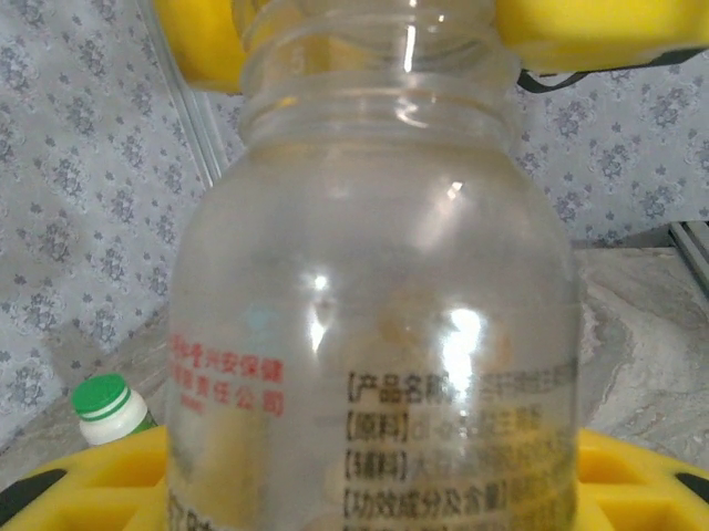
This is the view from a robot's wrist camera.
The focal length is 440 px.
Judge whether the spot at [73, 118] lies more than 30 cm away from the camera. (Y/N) Y
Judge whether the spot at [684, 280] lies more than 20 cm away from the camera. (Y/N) Y
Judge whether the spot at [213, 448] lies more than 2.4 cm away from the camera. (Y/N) Y
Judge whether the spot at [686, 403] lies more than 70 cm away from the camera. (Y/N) N
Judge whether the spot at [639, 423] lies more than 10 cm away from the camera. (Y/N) Y
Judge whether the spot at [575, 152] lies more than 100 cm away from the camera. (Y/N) N
